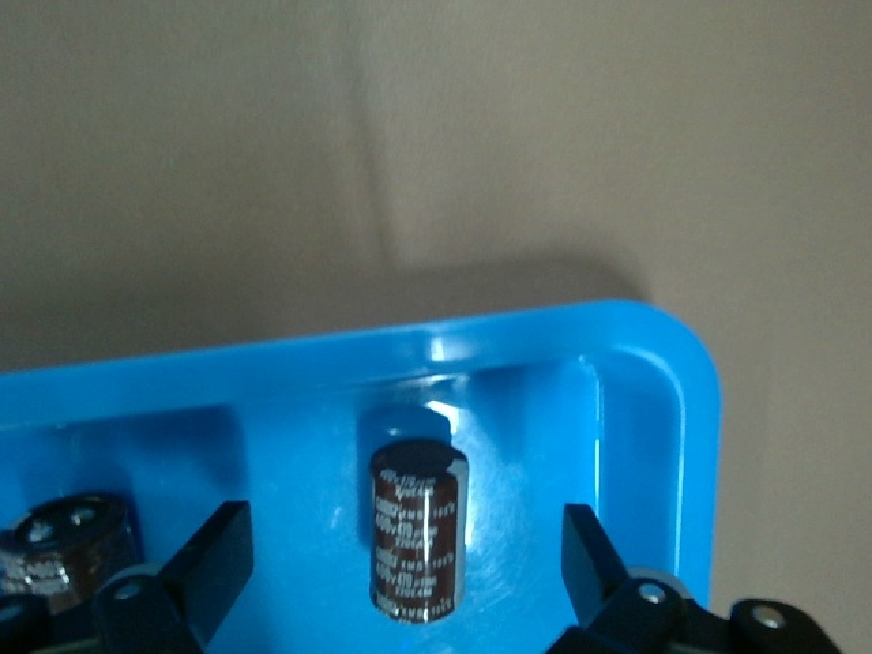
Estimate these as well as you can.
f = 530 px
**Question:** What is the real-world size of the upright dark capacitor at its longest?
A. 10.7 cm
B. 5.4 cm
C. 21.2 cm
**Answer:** B. 5.4 cm

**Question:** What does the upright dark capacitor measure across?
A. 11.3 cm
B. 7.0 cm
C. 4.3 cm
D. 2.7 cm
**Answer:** D. 2.7 cm

